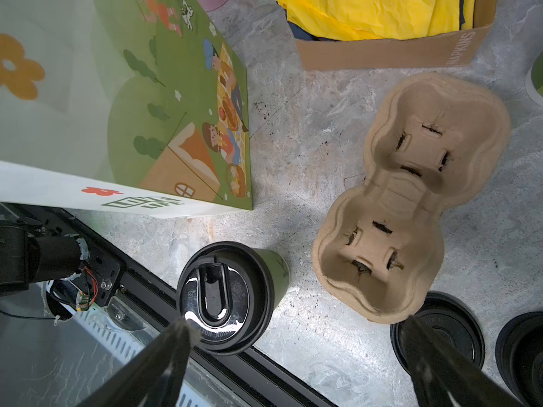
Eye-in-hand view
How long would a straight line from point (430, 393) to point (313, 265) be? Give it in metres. 0.155 metres
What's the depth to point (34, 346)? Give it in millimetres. 441 millimetres
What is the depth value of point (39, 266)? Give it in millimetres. 359 millimetres
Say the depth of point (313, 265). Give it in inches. 8.7 inches
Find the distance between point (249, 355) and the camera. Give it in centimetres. 30.8 centimetres
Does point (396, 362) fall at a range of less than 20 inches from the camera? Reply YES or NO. YES
